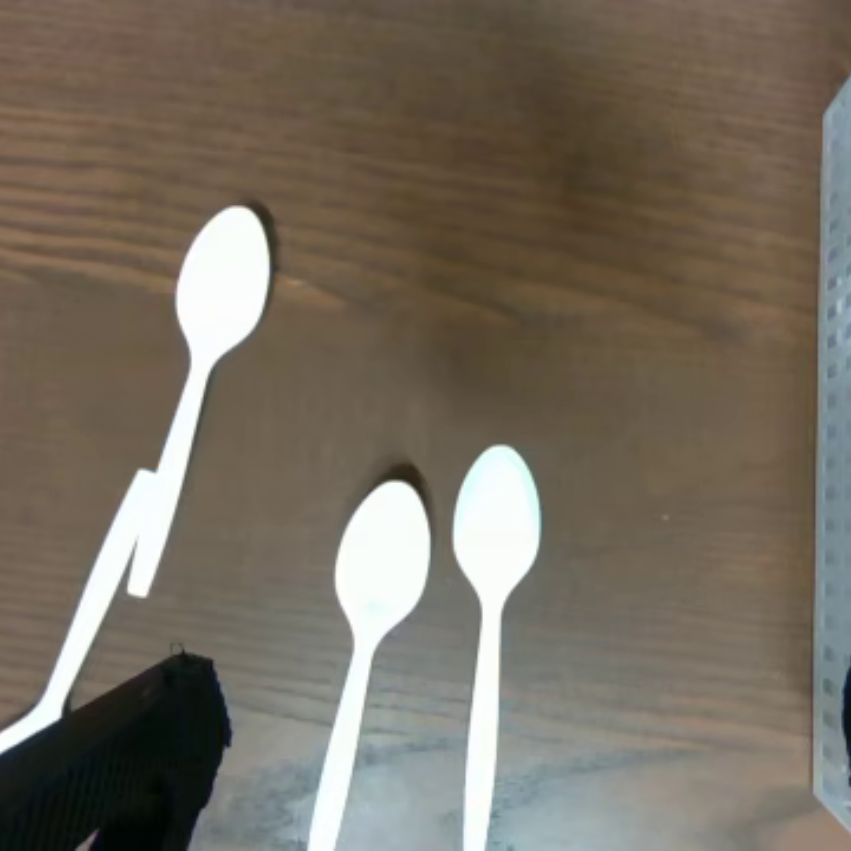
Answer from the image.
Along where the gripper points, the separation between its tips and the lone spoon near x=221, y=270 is 25.5cm.
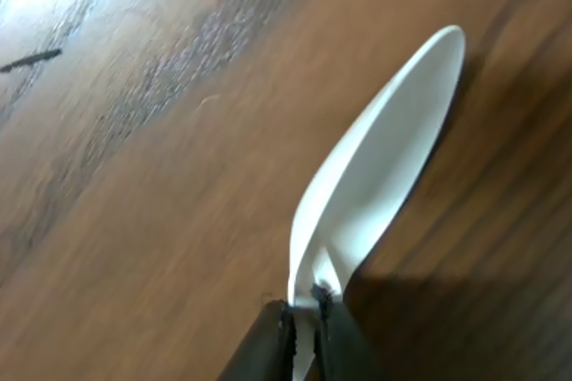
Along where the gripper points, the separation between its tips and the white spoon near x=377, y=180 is 2.0cm.
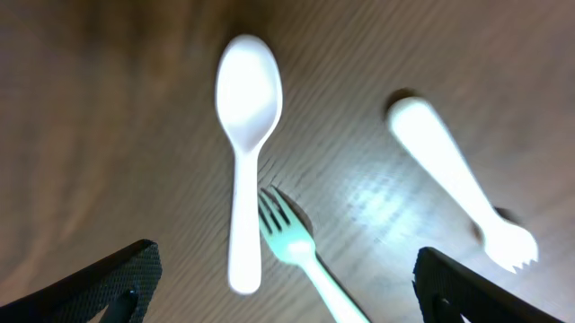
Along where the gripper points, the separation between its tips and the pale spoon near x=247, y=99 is 6.7cm.
